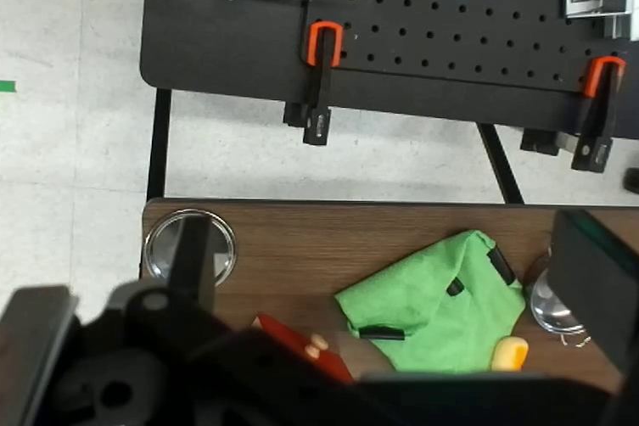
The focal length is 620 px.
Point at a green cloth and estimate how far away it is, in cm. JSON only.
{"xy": [440, 309], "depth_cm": 70.3}
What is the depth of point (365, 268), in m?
0.701
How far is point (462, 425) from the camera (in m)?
0.085
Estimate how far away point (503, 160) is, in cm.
114.1
